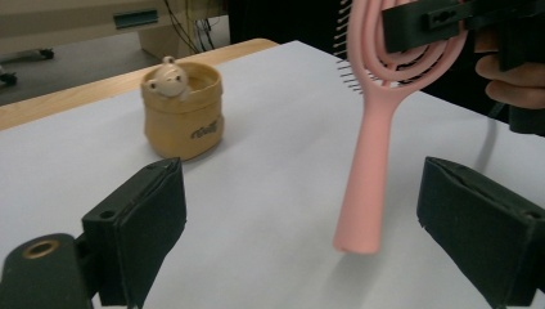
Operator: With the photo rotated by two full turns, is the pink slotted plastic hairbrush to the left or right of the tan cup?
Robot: right
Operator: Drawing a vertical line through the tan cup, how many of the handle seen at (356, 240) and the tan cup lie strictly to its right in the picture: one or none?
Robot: one
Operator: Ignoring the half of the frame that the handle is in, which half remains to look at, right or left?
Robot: left
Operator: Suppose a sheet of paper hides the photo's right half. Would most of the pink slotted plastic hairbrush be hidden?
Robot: yes
